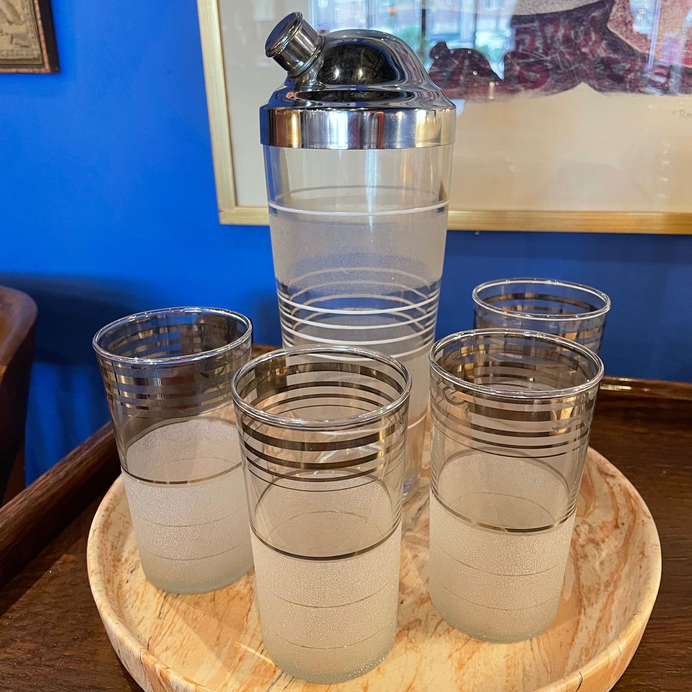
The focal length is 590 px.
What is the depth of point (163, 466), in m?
0.379
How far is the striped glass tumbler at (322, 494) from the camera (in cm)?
31.8
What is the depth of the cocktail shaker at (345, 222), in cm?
42.8
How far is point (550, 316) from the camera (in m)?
0.487
